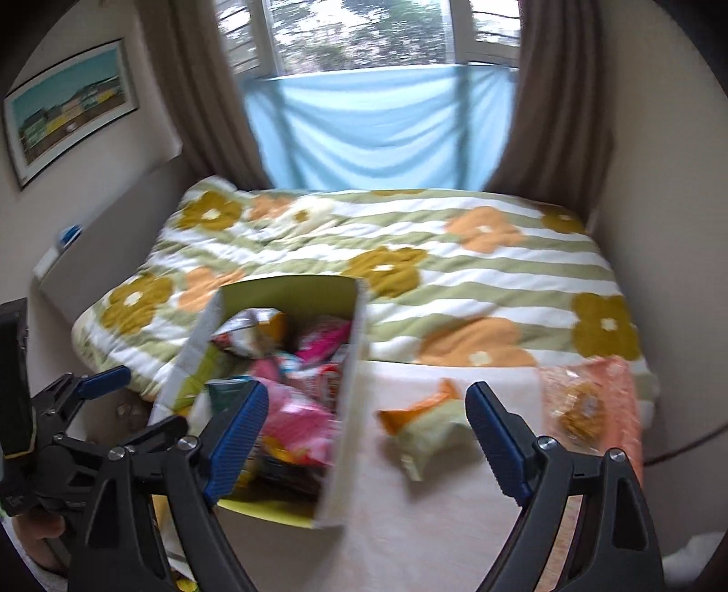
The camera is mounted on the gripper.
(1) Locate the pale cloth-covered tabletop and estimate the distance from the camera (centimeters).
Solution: (436,524), 25.0 cm
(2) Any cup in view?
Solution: No
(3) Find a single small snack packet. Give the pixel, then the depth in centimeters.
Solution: (422,424), 29.5 cm
